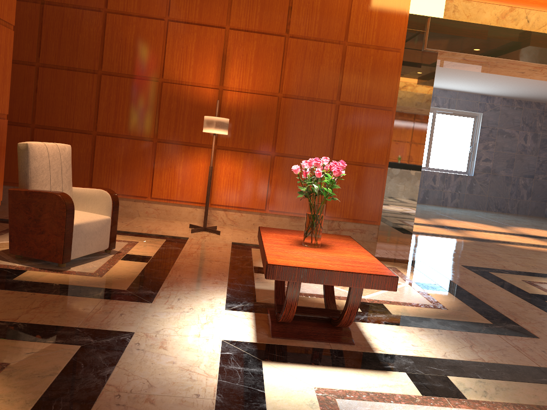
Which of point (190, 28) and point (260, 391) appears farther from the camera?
point (190, 28)

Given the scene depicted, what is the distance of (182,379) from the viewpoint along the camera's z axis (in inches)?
89.0

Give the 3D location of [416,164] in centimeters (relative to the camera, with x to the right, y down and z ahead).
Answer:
(201, -30, 667)

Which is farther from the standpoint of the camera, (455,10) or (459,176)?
(459,176)

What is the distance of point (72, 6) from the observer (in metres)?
6.16

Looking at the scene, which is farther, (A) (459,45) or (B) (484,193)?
(B) (484,193)

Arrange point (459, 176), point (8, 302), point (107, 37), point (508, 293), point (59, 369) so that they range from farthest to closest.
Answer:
1. point (459, 176)
2. point (107, 37)
3. point (508, 293)
4. point (8, 302)
5. point (59, 369)

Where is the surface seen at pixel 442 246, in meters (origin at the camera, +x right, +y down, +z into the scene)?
(2.48, 0.89, 6.95)

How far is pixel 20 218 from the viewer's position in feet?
12.5

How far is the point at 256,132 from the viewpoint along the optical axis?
644 centimetres

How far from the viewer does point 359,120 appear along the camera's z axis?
21.4 feet

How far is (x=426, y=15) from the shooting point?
650 cm

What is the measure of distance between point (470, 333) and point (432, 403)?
1.22 m

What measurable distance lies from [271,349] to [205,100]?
4.29 meters

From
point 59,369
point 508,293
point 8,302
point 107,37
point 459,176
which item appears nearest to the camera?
point 59,369

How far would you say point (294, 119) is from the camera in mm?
6462

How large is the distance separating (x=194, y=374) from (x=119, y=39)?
5.09 meters

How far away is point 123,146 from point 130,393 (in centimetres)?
470

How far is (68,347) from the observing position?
2.45 metres

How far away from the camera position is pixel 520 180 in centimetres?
1456

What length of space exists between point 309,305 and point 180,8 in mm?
4448

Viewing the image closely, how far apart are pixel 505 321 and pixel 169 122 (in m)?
4.58

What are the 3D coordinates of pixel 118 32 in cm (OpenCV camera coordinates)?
(-204, -201, 621)
